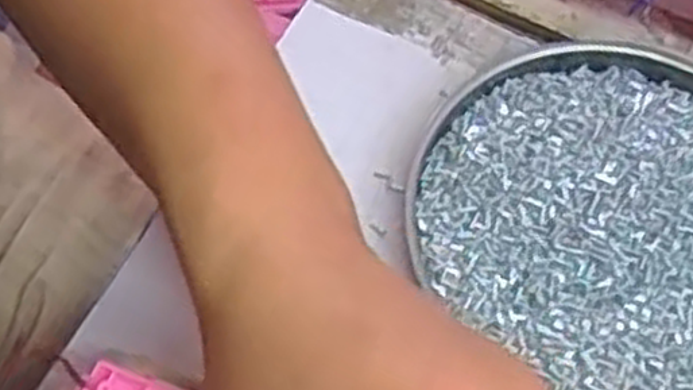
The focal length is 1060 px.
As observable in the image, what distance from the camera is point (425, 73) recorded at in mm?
414

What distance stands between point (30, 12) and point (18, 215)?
12.6 cm

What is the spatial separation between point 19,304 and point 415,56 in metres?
0.187

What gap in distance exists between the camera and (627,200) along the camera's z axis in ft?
1.169

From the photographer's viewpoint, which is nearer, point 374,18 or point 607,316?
point 607,316

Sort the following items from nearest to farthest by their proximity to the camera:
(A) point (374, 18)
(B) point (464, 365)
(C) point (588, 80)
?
(B) point (464, 365) → (C) point (588, 80) → (A) point (374, 18)

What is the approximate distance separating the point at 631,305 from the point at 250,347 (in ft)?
0.491

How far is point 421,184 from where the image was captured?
369 millimetres

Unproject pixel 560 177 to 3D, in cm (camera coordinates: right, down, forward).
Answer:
(7.2, -0.6, 35.6)

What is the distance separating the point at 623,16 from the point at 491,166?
96mm

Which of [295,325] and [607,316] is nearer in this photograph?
[295,325]

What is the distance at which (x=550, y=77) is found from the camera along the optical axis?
386 mm

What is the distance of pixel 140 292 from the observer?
1.217ft

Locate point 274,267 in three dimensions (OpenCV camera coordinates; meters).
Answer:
(-0.018, 0.018, 0.263)

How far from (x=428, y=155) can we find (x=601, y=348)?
0.291ft

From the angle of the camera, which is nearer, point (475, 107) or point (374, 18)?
point (475, 107)

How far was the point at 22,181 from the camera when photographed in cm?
45.4

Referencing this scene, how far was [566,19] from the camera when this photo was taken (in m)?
0.409

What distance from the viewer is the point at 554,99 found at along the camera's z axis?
377 millimetres

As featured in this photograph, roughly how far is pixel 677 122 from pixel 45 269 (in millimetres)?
251

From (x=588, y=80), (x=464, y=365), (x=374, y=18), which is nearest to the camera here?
(x=464, y=365)

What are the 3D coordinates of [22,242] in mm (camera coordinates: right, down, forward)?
(-135, 20, 438)

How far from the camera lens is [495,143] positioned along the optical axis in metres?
0.368
